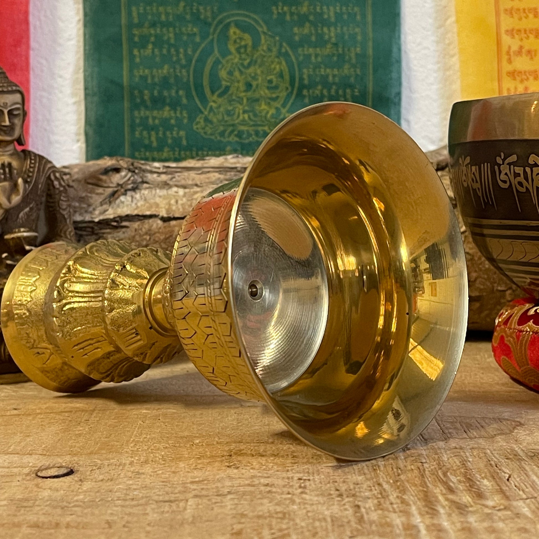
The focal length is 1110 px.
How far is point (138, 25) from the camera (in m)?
0.385
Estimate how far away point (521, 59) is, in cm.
39.1
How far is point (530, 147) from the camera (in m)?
0.258
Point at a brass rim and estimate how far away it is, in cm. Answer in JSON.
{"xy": [413, 344], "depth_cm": 26.0}
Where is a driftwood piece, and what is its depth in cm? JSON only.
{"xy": [182, 184], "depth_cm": 34.8}
